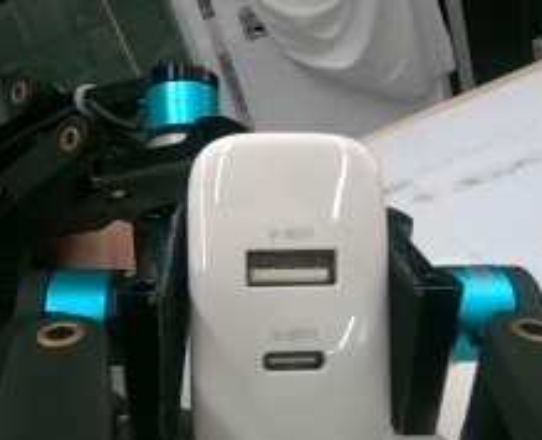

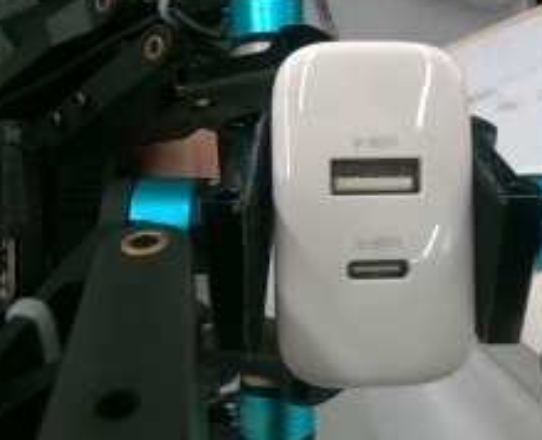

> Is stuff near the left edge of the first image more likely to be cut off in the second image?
no
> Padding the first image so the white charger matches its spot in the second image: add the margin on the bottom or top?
bottom
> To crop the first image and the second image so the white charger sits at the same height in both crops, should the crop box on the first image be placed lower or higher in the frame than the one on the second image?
lower
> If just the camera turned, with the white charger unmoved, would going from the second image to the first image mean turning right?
yes
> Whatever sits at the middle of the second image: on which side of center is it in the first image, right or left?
left
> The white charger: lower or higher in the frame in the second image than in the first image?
higher
